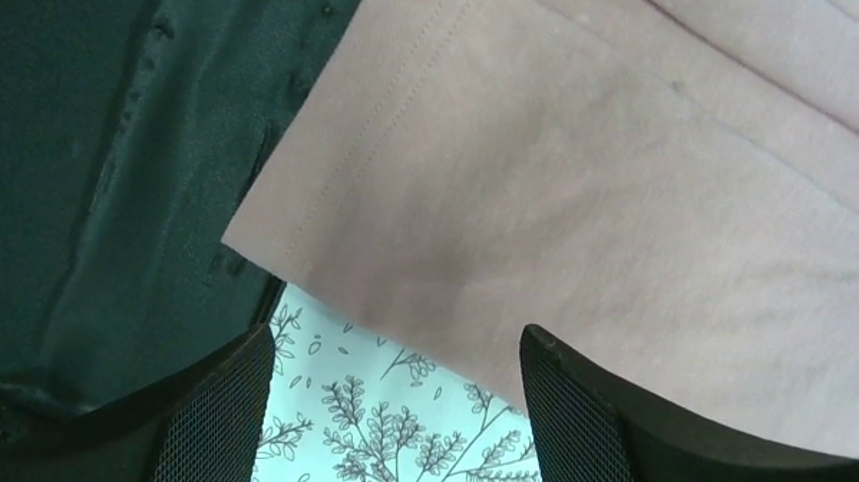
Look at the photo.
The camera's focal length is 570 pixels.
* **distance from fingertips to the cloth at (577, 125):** 8.6 cm
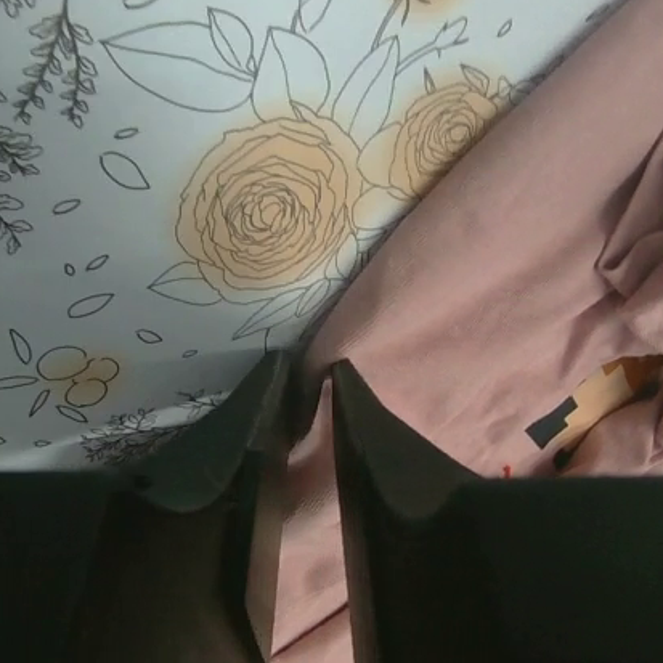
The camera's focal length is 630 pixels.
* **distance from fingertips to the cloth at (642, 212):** 9.8 cm
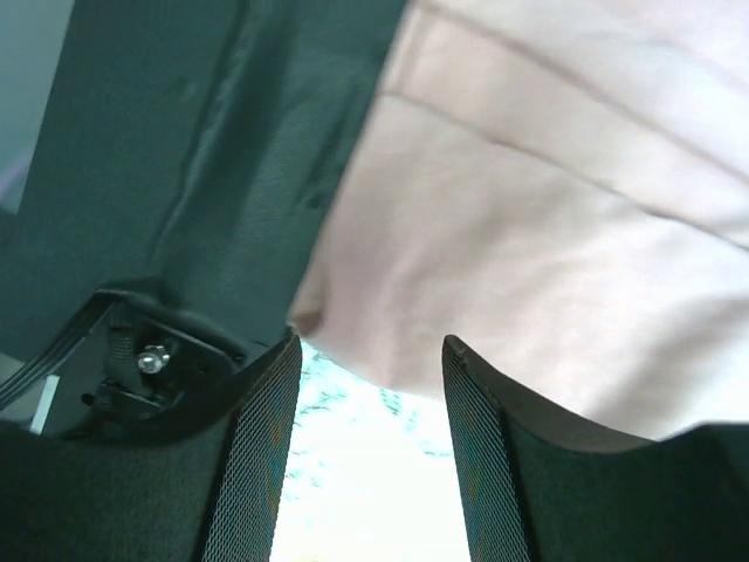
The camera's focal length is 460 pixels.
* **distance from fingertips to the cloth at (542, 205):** 8.8 cm
